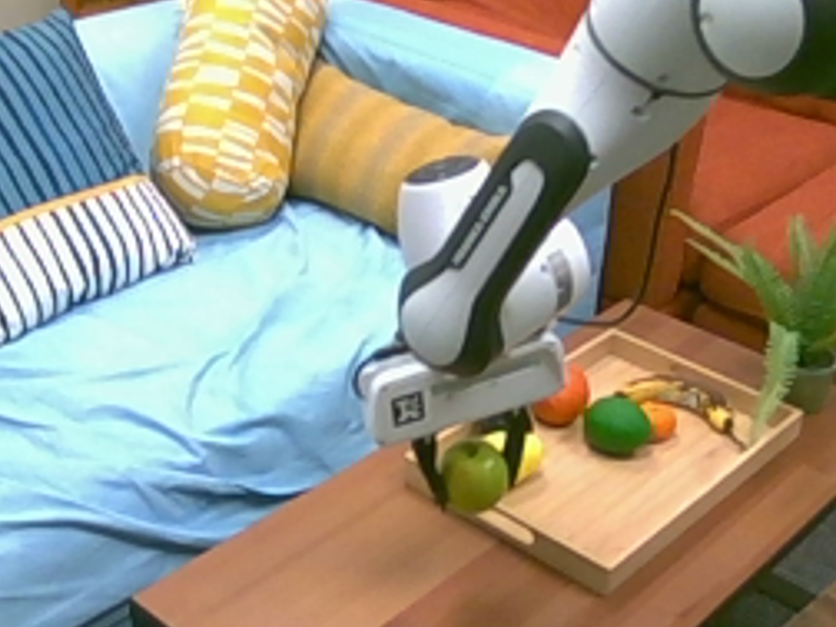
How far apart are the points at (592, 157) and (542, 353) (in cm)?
34.1
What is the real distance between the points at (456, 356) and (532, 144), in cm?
18.8
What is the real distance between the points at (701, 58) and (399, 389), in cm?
44.4
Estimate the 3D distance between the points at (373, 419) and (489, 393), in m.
0.12
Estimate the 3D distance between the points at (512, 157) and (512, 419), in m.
0.38
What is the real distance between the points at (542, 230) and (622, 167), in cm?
7.1
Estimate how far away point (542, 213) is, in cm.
94.8
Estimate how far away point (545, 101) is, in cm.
93.3
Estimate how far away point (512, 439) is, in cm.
129.1
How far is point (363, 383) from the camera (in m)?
1.21
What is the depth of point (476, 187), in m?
1.11
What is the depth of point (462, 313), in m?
1.02
